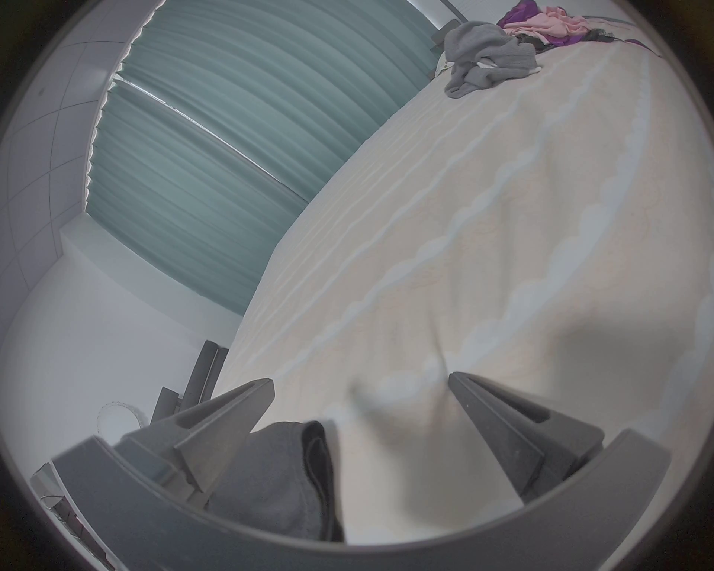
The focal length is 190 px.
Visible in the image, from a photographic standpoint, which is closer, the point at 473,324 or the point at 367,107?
the point at 473,324

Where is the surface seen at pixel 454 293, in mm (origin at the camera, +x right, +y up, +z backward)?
(55, -4, -101)

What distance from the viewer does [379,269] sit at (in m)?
0.169

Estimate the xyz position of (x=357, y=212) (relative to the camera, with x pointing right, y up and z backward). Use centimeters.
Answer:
(0.2, 11.8, -29.9)

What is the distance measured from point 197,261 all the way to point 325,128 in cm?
172.5

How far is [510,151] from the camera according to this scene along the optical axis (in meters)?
0.110

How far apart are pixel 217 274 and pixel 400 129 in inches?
81.63

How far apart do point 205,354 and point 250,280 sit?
2.981 feet

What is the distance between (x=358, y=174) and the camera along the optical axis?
0.468 meters

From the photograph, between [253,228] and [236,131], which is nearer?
[236,131]

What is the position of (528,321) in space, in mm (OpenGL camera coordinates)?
(73, -15, -64)

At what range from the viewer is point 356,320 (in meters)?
0.157

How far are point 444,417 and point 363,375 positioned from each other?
0.060 meters

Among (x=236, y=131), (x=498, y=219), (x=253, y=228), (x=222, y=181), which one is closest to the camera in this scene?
(x=498, y=219)

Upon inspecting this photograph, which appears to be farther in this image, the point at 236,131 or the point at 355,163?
the point at 236,131

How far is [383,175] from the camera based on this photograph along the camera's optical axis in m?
0.303

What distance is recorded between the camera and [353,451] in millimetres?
92

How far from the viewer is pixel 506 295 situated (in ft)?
0.253

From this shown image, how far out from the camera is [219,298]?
195.6 cm

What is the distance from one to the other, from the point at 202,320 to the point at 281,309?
6.907ft

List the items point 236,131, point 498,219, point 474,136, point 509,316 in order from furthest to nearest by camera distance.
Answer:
point 236,131
point 474,136
point 498,219
point 509,316

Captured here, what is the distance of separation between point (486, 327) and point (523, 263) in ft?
0.123

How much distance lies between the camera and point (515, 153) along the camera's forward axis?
0.345 ft
